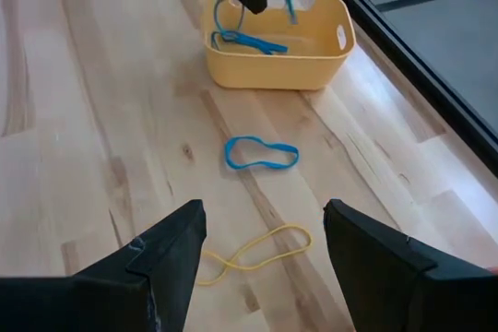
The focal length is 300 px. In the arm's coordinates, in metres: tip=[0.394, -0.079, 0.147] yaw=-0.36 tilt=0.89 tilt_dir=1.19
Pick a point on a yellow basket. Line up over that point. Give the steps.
Yellow basket: at (301, 69)
Spot straight below the gripper: (249, 282)
Error right in the image ≈ 0.050 m
Error up in the image ≈ 0.193 m
Image right, in the arm's axes = (cos(yaw), sin(yaw)) = (cos(-0.36), sin(-0.36)) = (0.936, -0.352)
Image up, in the arm's axes = (-sin(yaw), cos(yaw)) = (0.352, 0.936)
Move = error right × image right + error up × image up = 0.050 × (0.936, -0.352) + 0.193 × (0.352, 0.936) = (0.115, 0.163) m
Target = tip + move = (0.394, -0.079) + (0.115, 0.163) = (0.509, 0.084) m
Length of the move = √(0.115² + 0.163²) = 0.199 m
Lined up already (within 0.02 m)? 0.199 ≥ 0.02, so no
